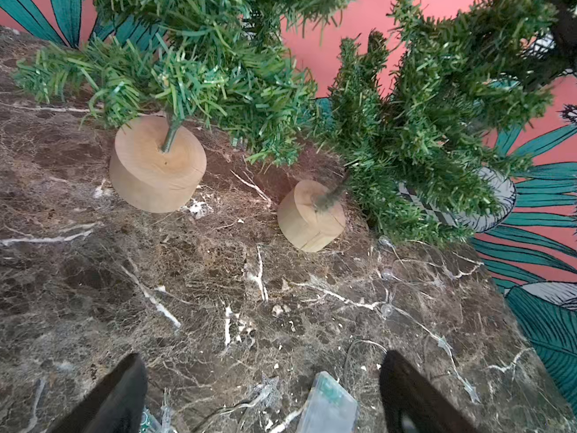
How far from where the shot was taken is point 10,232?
10.02 inches

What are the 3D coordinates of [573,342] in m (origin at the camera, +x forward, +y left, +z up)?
(0.685, -0.580, -0.239)

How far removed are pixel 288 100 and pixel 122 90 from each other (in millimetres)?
108

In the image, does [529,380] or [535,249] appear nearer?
[529,380]

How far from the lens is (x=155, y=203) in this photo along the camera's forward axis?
1.092ft

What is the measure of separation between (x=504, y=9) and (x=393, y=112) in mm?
105

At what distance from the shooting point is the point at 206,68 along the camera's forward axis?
18.4 centimetres

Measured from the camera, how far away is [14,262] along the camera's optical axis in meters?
0.247

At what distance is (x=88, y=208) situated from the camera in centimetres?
30.5

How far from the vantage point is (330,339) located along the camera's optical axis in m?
0.400

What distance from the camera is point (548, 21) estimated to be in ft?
0.766

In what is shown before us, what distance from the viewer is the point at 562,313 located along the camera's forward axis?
70.2cm

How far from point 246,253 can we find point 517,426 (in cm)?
50.5

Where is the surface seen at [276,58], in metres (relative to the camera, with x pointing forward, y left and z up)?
(0.211, 0.009, 0.108)

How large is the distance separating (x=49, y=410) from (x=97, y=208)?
17.5cm

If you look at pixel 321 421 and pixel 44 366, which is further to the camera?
pixel 321 421

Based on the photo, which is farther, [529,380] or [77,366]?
[529,380]
